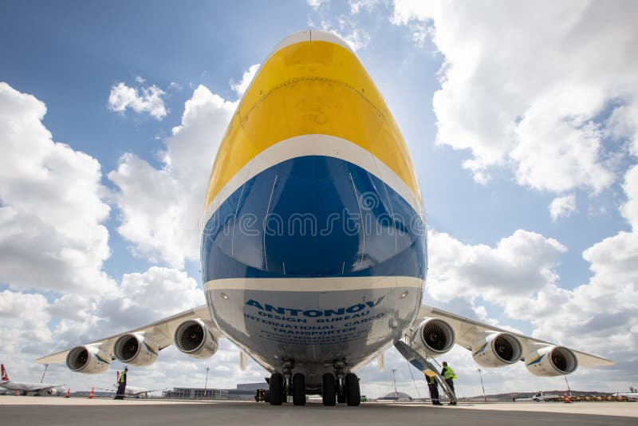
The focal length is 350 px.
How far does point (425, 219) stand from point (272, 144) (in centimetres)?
261

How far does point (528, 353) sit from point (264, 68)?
9.10 metres

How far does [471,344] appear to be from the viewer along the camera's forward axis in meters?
9.38

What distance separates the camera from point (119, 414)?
341 cm

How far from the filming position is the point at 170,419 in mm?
3016

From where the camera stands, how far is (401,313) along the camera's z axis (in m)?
4.69

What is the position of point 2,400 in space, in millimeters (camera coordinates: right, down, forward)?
(-5130, 3047, 5613)

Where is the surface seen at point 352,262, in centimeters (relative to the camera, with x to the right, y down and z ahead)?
(37, 54, 379)

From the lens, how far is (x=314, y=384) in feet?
22.3

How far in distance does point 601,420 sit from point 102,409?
5.42 meters

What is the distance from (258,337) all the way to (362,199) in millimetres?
2413

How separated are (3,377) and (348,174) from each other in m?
57.2

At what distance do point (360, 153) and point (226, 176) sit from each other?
5.70 feet

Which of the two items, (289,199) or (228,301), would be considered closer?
(289,199)

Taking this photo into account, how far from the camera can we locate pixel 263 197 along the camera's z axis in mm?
3766

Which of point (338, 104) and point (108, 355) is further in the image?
point (108, 355)

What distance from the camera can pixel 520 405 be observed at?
26.6 ft

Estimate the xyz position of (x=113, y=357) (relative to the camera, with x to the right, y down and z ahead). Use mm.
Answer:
(-5166, 3641, 8703)

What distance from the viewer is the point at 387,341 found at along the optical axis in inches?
208

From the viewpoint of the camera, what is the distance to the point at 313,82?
407 cm

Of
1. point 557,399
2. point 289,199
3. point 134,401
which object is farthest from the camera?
point 557,399

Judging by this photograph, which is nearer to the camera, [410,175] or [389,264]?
[389,264]

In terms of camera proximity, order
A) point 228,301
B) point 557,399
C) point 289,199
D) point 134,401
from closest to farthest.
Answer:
1. point 289,199
2. point 228,301
3. point 134,401
4. point 557,399
